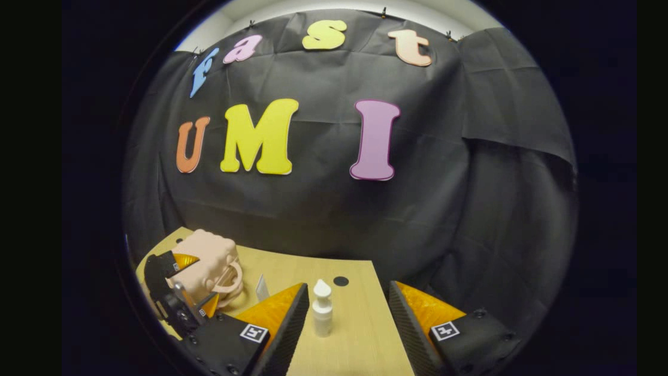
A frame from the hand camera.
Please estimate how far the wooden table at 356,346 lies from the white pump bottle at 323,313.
~16.8 centimetres
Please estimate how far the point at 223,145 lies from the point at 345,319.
~86.9 centimetres
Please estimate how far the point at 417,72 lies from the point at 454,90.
~24.1 centimetres
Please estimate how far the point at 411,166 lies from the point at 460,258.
~56.0 centimetres
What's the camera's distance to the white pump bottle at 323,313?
~31.9 centimetres
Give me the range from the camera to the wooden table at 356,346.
~32.5 centimetres
